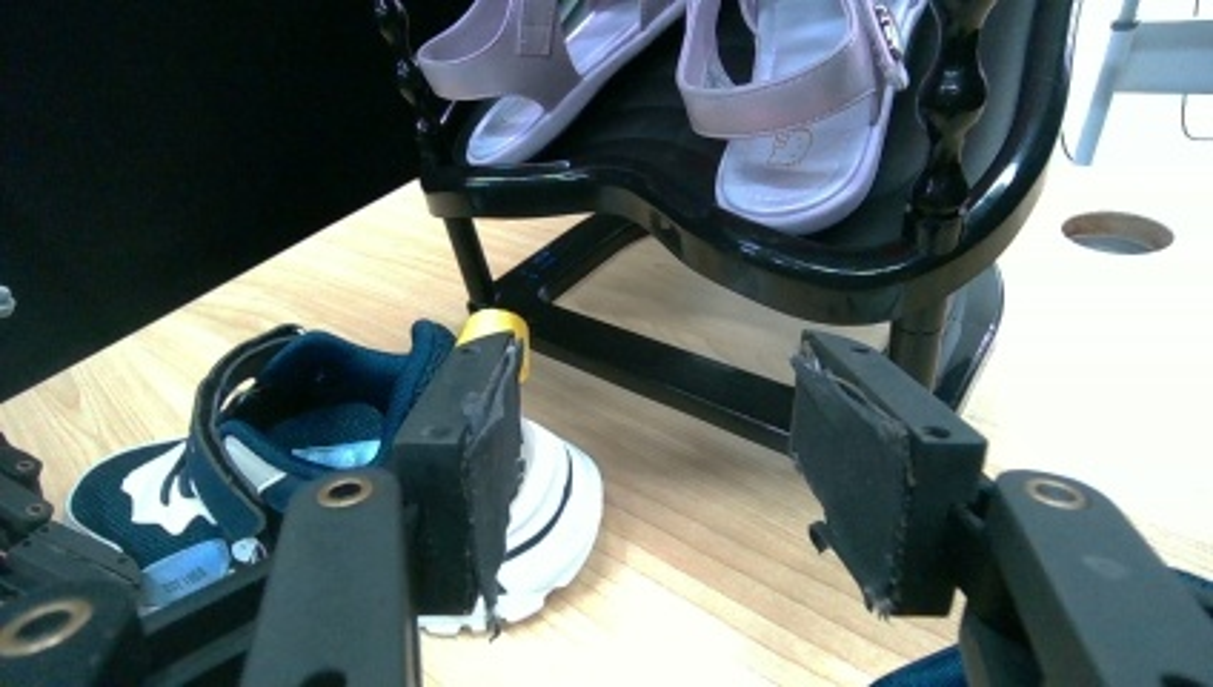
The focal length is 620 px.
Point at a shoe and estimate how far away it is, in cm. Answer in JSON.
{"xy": [802, 121], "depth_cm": 17.4}
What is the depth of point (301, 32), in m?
1.075
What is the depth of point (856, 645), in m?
0.200
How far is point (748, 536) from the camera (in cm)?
23.8
